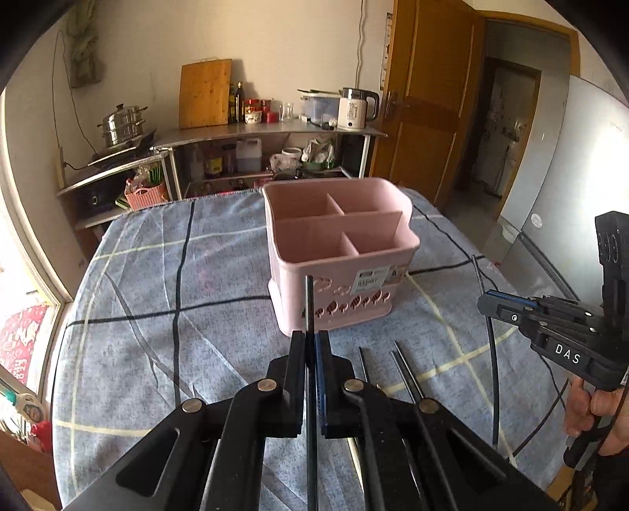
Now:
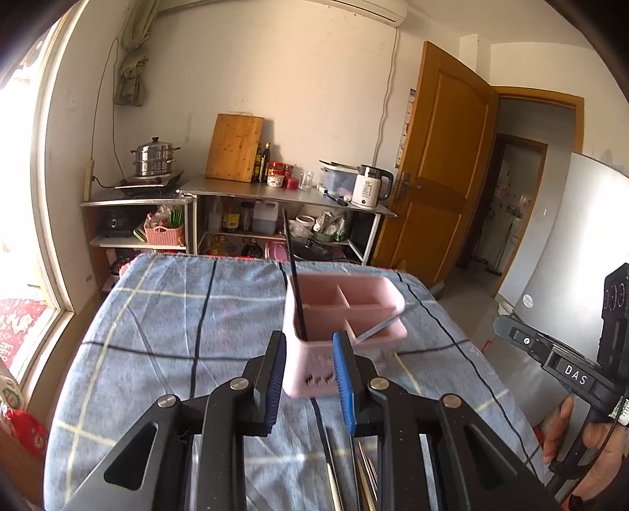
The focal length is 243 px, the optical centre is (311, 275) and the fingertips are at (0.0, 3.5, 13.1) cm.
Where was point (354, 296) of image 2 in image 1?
[348, 202]
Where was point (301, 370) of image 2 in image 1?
[293, 301]
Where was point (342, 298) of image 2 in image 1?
[334, 206]
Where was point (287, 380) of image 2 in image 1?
[282, 317]
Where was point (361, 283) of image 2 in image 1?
[356, 187]
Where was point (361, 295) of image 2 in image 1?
[357, 200]
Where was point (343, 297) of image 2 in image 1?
[335, 204]
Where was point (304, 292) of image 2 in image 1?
[286, 204]
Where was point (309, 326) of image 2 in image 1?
[295, 244]
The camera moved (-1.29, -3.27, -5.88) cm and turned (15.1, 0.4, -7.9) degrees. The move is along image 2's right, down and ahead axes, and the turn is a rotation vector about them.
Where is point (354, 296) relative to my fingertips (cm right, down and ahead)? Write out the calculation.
Match in image 1: (348, 202)
Lens distortion: too large to triangulate
Estimated depth ~ 34.4 cm
Right of the camera = (x - centre x) * depth / focal length = (354 - 311) * 34.4 / 243 = 6.1 cm
Down from the camera = (y - centre y) * depth / focal length = (296 - 275) * 34.4 / 243 = 3.0 cm
From the fingertips = (right, down, depth) - fingertips = (6.1, 3.0, 34.4) - (0.0, 3.5, 13.1) = (6.1, -0.5, 21.3) cm
Between the fingers? no
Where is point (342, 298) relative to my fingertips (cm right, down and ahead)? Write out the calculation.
Match in image 1: (334, 206)
Lens distortion: too large to triangulate
Estimated depth ~ 31.7 cm
Right of the camera = (x - centre x) * depth / focal length = (342 - 311) * 31.7 / 243 = 4.0 cm
Down from the camera = (y - centre y) * depth / focal length = (298 - 275) * 31.7 / 243 = 3.0 cm
From the fingertips = (right, down, depth) - fingertips = (4.0, 3.0, 31.7) - (0.0, 3.5, 13.1) = (4.0, -0.5, 18.6) cm
Between the fingers? no
